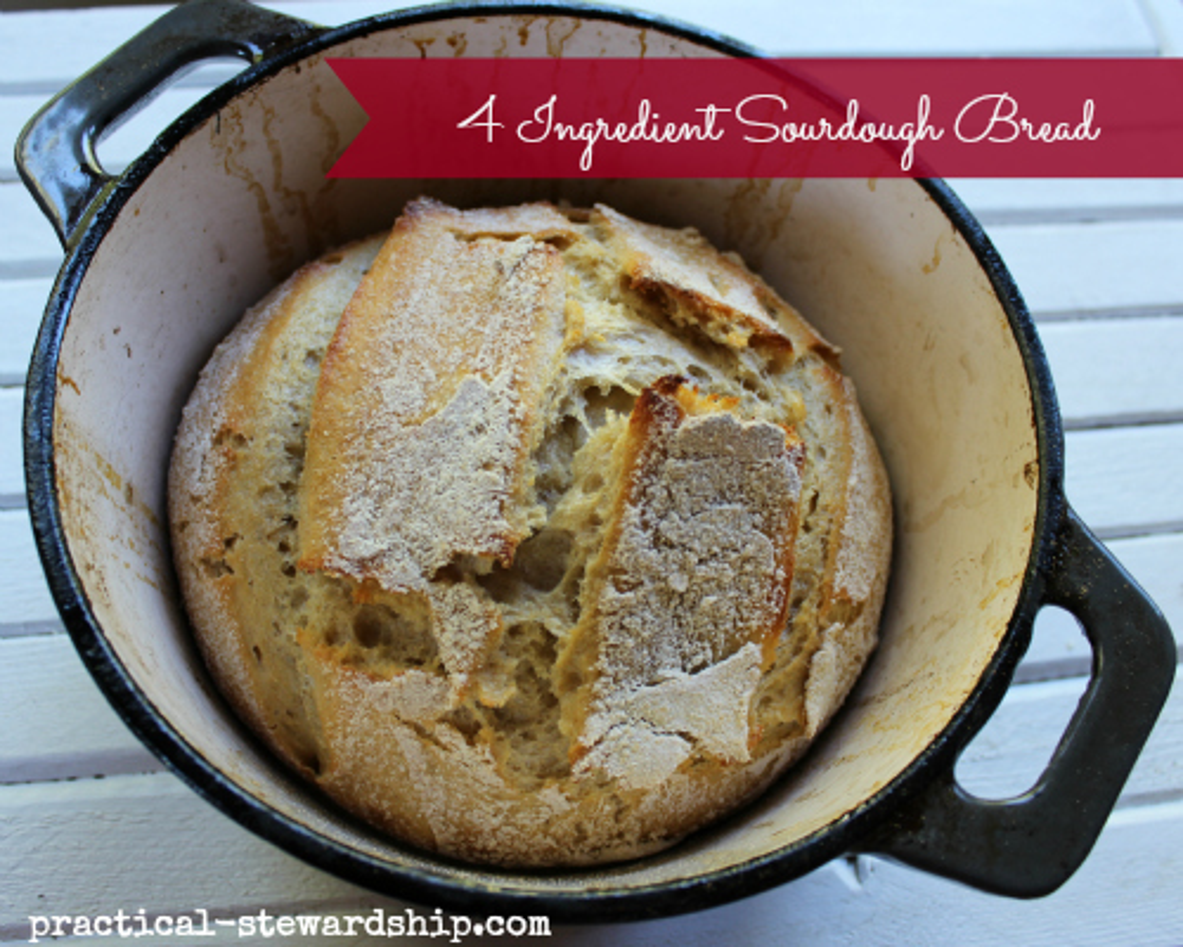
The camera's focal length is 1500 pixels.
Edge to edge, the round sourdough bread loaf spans 20.5 centimeters.
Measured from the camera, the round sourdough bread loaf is 42.6 centimeters away.
